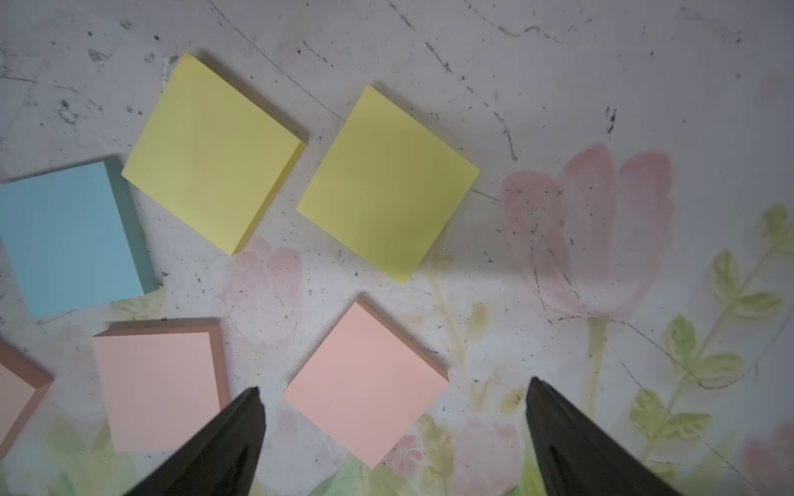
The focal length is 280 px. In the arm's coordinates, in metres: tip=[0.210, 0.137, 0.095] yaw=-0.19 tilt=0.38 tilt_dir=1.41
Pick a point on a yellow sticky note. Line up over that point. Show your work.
Yellow sticky note: pixel (393, 181)
Going straight down, the gripper lands at: (396, 315)
Offset right in the picture: about -0.003 m
Offset up in the picture: about 0.077 m
Picture right, in the arm's axes = (cos(yaw), sin(yaw)) = (cos(-0.19), sin(-0.19)) = (0.982, -0.189)
Picture up, in the arm's axes = (-sin(yaw), cos(yaw)) = (0.189, 0.982)
Move = offset right * picture right + offset up * picture up = -0.003 * (0.982, -0.189) + 0.077 * (0.189, 0.982) = (0.012, 0.076) m
Target = tip + move = (0.210, 0.137) + (0.012, 0.076) = (0.222, 0.213) m
Distance to move = sqrt(0.012^2 + 0.076^2) = 0.077 m
Lined up before the move (within 0.02 m)? 0.077 >= 0.02, so no
